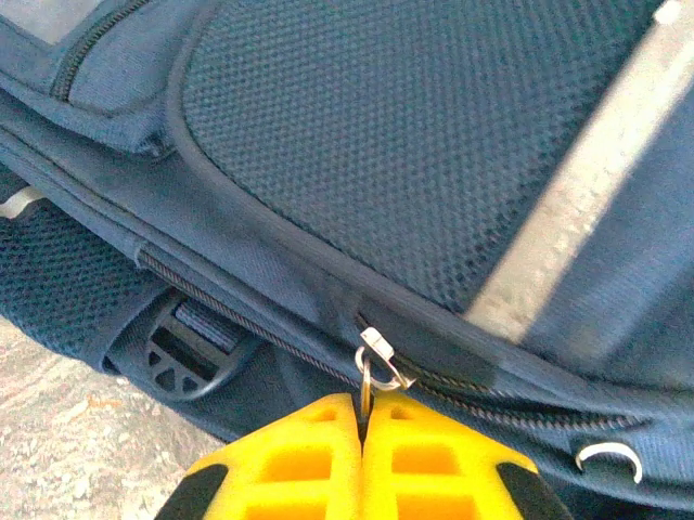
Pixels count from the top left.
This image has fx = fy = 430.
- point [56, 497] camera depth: 164 mm
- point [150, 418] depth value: 176 mm
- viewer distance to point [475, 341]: 85 mm
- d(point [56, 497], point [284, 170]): 162 mm
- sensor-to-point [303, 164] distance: 105 mm
